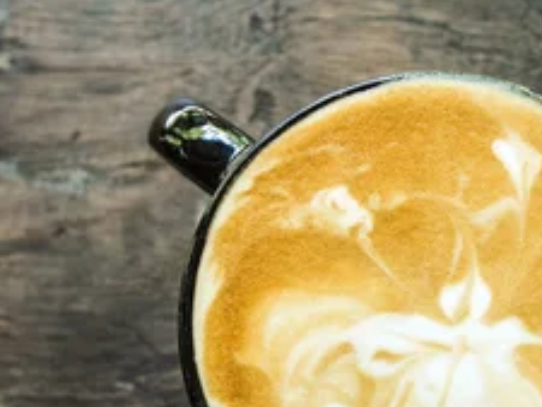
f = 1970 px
- lens-to-mug handle distance: 38 cm
- z offset pixel (232, 68) from pixel (516, 292): 6 cm
- distance camera to the black ceramic mug: 38 cm
